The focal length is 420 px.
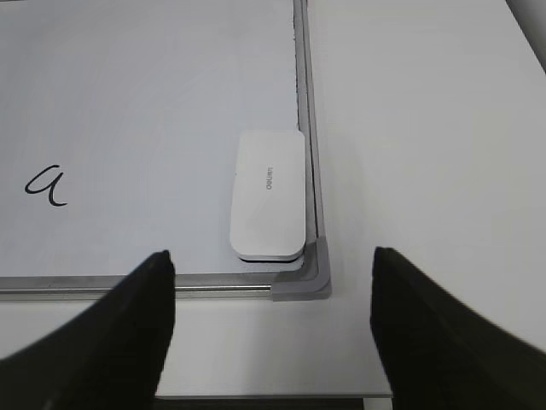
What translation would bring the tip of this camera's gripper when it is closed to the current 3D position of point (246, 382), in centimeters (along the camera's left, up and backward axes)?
(1.9, -11.3, -18.1)

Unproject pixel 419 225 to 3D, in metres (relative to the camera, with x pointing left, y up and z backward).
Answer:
(-0.125, -0.032, -0.363)

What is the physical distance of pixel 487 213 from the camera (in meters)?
0.365

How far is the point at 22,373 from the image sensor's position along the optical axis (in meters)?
0.064

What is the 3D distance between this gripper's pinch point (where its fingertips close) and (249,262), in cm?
22.6

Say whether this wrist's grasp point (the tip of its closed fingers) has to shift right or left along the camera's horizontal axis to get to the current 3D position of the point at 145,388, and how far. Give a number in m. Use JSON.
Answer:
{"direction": "left", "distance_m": 0.028}

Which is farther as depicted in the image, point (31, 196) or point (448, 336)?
point (31, 196)

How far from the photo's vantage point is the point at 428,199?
1.238ft

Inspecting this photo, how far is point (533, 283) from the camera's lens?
329mm

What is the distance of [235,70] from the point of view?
0.483m

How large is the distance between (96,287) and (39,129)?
0.206m

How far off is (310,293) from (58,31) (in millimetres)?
471

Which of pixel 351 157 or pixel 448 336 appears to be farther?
pixel 351 157

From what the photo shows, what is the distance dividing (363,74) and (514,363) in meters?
0.439

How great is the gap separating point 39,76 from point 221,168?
0.871 feet

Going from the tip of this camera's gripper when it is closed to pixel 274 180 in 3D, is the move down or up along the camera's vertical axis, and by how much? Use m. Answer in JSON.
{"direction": "up", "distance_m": 0.033}

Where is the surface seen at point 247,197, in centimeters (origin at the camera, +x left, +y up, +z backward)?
(2.2, -0.7, -34.3)

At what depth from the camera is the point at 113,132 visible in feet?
1.432

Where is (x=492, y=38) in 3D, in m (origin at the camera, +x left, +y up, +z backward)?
(-0.256, 0.177, -0.496)

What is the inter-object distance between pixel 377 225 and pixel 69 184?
0.290 m

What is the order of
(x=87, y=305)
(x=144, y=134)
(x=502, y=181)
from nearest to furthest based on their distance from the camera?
1. (x=87, y=305)
2. (x=502, y=181)
3. (x=144, y=134)

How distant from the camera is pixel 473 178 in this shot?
0.387m

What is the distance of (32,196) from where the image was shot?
15.57 inches

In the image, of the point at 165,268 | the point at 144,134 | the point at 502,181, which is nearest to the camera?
the point at 165,268

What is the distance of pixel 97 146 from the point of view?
427mm

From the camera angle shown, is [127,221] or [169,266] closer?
[169,266]

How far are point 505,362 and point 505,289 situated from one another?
0.300m
